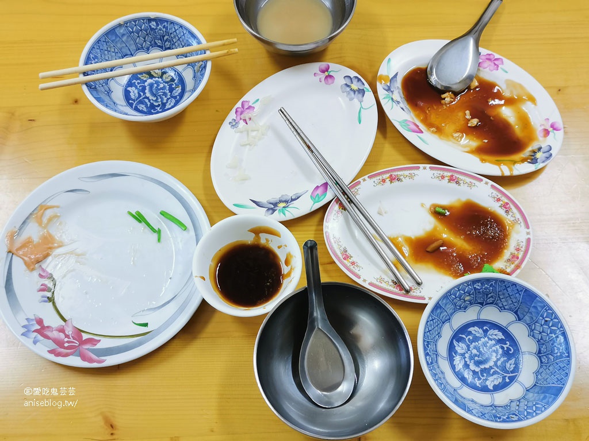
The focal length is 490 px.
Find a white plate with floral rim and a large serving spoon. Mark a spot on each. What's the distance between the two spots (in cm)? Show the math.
White plate with floral rim: at (415, 219), depth ≈ 48.4 cm
Large serving spoon: at (323, 345), depth ≈ 42.2 cm
Difference across the image ≈ 14.4 cm
Depth difference = 48.4 - 42.2 = 6.2 cm
Straight-line distance = √(difference across the image² + depth difference²) = √(14.4² + 6.2²) = 15.7 cm
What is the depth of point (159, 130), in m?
0.532
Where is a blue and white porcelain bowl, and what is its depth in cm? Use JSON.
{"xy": [496, 351], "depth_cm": 43.9}
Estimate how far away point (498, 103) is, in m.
0.517
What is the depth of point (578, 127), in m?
0.514
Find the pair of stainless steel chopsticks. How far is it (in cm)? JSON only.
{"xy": [354, 207], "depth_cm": 47.8}
